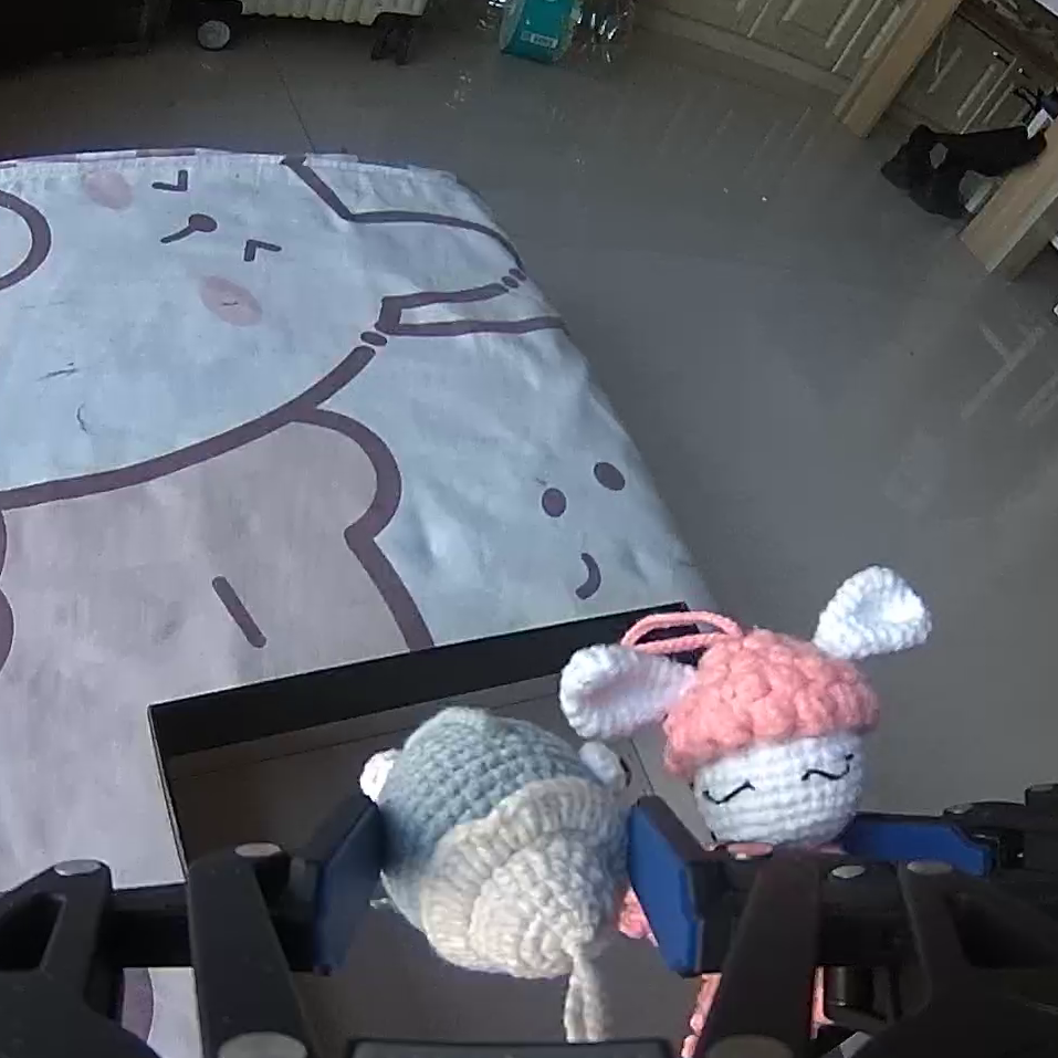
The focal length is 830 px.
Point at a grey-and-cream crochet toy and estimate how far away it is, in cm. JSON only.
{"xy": [503, 851], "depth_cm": 13.0}
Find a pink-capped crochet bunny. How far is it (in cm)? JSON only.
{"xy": [768, 741], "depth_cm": 17.8}
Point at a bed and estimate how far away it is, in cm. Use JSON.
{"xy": [177, 437], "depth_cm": 35.3}
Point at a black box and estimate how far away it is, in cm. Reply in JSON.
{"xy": [287, 719], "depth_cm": 26.5}
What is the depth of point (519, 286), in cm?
50.2
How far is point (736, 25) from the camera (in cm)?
160.2
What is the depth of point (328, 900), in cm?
10.4
